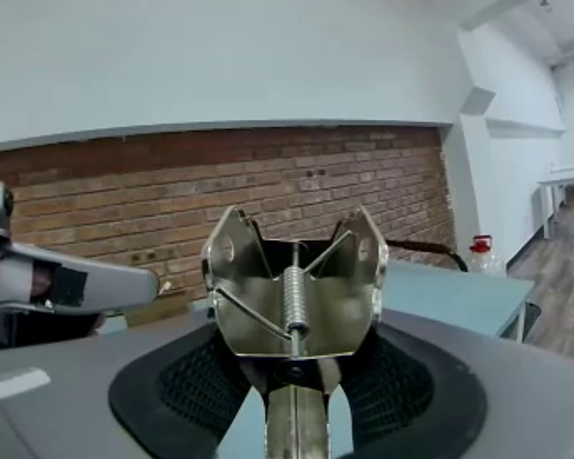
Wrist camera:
Q1. Estimate the distance between the camera and the spot at column 192, row 94. No need to be exact.
A1. 760 millimeters.

Q2. Estimate the distance between the camera and the spot at column 474, row 49. No need to be exact.
A2. 1207 millimeters.

Q3. Estimate the distance between the camera and the spot at column 439, row 116. No need to be exact.
A3. 1291 millimeters.

Q4. Estimate the distance between the camera and the spot at column 87, row 152. No need to be exact.
A4. 753 millimeters.

